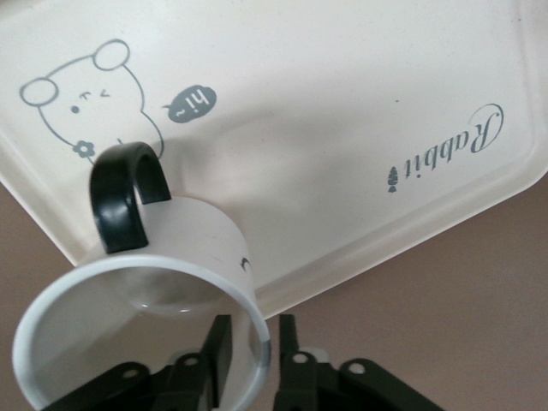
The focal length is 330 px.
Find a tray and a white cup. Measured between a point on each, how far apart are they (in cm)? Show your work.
Tray: at (348, 128), depth ≈ 19.8 cm
White cup: at (143, 304), depth ≈ 20.8 cm
Difference across the image ≈ 16.7 cm
Depth difference = 20.8 - 19.8 = 1.0 cm
Total distance = √(difference across the image² + depth difference²) = √(16.7² + 1.0²) = 16.7 cm
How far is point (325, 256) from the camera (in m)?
0.224
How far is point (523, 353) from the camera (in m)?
0.290
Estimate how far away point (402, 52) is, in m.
0.187
